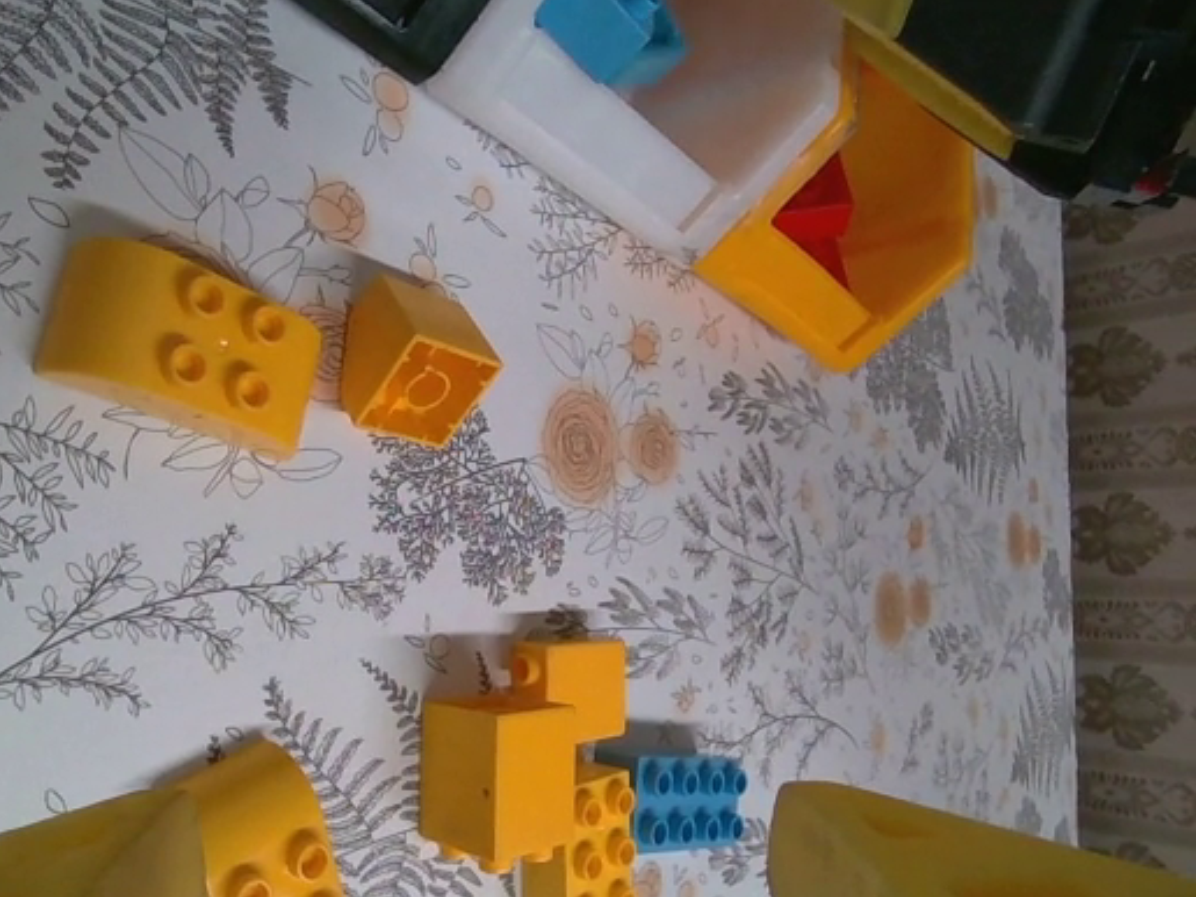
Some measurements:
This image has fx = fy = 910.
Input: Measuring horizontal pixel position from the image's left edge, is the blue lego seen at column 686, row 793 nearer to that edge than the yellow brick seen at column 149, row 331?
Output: No
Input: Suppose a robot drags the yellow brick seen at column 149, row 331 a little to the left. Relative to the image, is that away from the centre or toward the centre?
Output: Away from the centre
